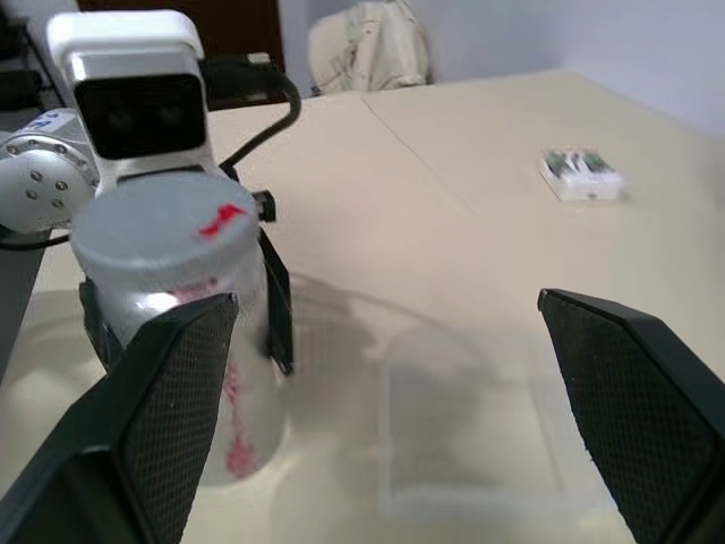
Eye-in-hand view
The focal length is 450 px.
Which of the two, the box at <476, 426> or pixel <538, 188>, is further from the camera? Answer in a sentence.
Pixel <538, 188> sits farther back.

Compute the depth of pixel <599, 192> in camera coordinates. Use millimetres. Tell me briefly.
450 mm.

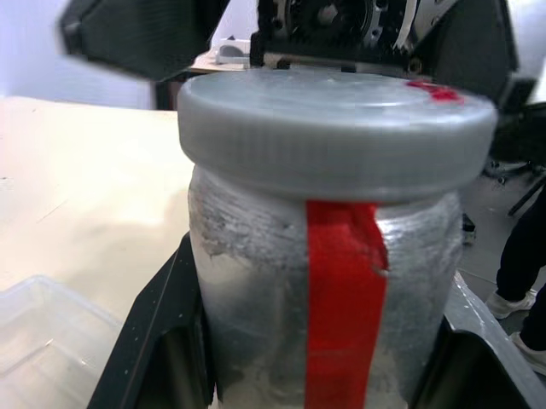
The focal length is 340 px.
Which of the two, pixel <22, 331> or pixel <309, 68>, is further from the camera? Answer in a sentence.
Pixel <22, 331> sits farther back.

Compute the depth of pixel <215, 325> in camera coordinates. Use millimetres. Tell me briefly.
62 mm.

